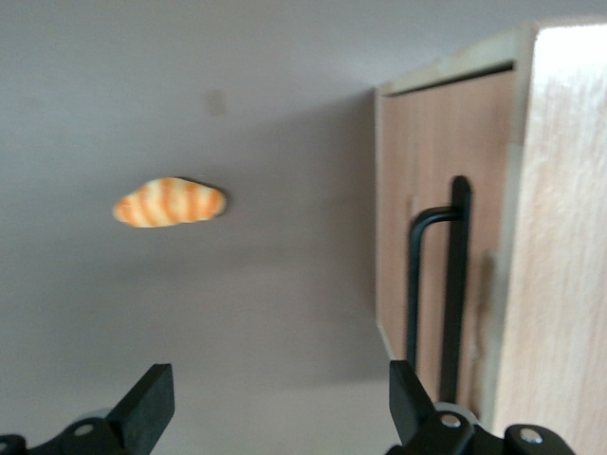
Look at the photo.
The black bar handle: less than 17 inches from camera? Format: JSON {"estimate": true}
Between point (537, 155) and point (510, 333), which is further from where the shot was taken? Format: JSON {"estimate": "point (510, 333)"}
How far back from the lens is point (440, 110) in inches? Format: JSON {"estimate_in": 10.6}
